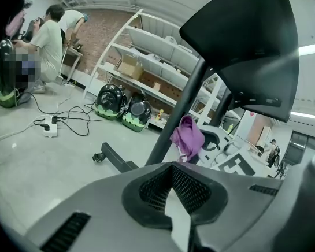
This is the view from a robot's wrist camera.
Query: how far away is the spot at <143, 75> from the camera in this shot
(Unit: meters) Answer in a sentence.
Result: From the lens, the spot at <143, 75> is about 1.788 meters away.
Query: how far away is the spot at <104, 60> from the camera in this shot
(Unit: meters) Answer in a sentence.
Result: From the lens, the spot at <104, 60> is about 1.185 meters away.
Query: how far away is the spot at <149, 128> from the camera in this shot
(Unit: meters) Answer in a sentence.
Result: From the lens, the spot at <149, 128> is about 1.513 meters away.
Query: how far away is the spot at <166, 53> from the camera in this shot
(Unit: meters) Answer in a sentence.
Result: From the lens, the spot at <166, 53> is about 1.410 meters away.
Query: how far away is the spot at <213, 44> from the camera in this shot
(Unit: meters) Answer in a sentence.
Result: From the lens, the spot at <213, 44> is about 0.135 meters away.
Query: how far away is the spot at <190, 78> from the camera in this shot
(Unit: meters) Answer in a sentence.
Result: From the lens, the spot at <190, 78> is about 0.242 meters away.
